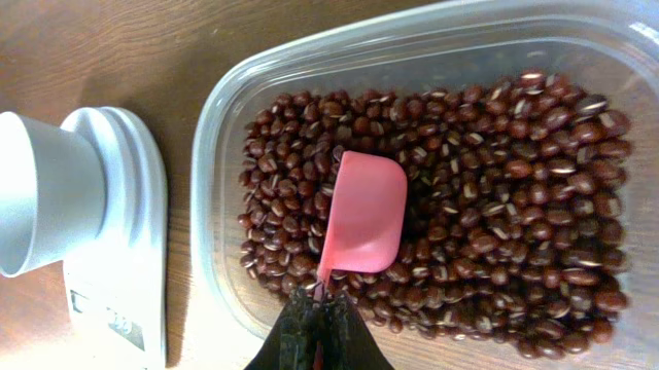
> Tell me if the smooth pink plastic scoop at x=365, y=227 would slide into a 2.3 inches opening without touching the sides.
yep
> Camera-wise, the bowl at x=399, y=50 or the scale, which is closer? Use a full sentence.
The nearer to the camera, of the bowl at x=399, y=50 and the scale, is the bowl.
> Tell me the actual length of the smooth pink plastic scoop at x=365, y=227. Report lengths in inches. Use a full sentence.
The span of the smooth pink plastic scoop at x=365, y=227 along its longest direction is 1.6 inches.
